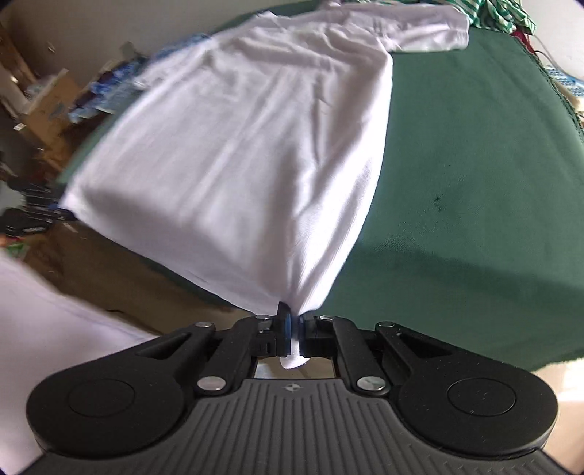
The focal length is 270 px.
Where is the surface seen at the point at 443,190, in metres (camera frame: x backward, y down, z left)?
(-0.158, -0.033, -0.103)

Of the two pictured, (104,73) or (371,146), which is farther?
(104,73)

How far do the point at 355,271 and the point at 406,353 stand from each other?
3.34 inches

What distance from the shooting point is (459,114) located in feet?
0.62

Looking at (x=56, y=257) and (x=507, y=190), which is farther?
(x=56, y=257)

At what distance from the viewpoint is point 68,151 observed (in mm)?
1009

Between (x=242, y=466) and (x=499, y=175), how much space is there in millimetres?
215

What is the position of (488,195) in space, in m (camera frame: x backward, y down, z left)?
(-0.145, -0.030, -0.135)

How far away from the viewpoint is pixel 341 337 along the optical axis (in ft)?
0.27

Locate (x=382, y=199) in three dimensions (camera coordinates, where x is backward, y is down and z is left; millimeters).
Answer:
(-168, -26, -61)

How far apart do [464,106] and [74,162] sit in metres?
0.66

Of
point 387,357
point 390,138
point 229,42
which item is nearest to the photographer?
point 387,357

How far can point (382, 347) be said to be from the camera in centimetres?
7.9

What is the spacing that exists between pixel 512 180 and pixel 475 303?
101 millimetres

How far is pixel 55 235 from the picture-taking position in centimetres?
167.9

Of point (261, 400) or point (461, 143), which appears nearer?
point (261, 400)

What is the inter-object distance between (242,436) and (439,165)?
0.20 m

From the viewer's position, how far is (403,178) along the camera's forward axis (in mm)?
173

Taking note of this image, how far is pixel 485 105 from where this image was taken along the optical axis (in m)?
0.19

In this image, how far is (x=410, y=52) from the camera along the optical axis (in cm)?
27.6

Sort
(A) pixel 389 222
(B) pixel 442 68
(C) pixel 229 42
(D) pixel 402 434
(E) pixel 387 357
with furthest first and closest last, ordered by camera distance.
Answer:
(C) pixel 229 42
(B) pixel 442 68
(A) pixel 389 222
(E) pixel 387 357
(D) pixel 402 434

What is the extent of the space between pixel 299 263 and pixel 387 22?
43.4cm

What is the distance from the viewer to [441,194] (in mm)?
157
